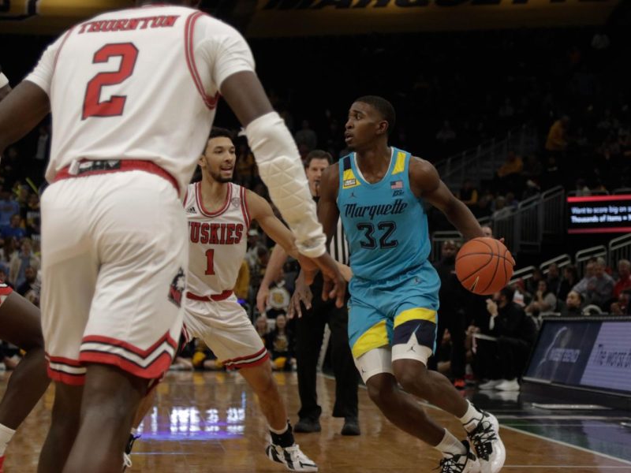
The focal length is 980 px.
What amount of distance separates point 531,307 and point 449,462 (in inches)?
347

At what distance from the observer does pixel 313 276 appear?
4406 millimetres

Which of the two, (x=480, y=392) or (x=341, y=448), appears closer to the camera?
(x=341, y=448)

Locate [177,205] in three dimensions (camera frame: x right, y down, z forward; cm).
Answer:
(-45, -10, 316)

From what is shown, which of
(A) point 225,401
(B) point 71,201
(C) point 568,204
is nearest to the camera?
(B) point 71,201

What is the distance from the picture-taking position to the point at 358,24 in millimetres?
26967

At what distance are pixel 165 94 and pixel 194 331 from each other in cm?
344

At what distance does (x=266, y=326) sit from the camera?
15.5m

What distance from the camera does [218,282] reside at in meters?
6.49

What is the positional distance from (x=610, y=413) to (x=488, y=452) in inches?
181

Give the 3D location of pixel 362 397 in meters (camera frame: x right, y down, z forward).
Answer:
(0.56, 1.93, 11.66)

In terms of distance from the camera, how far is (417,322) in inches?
226

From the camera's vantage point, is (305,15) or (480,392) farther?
(305,15)

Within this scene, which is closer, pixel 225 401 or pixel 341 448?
pixel 341 448

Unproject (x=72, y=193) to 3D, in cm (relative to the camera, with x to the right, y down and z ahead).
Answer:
(-77, -14, 307)

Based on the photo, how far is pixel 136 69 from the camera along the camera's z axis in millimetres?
3181

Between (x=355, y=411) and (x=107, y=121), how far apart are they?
557 centimetres

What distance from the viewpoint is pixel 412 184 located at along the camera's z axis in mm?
6007

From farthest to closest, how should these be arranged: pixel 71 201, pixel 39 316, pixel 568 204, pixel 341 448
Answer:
pixel 568 204
pixel 341 448
pixel 39 316
pixel 71 201

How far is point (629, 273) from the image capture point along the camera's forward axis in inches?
554

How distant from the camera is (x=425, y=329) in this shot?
18.8 feet

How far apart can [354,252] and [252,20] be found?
2080 cm

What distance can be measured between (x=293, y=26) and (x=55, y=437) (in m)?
24.1
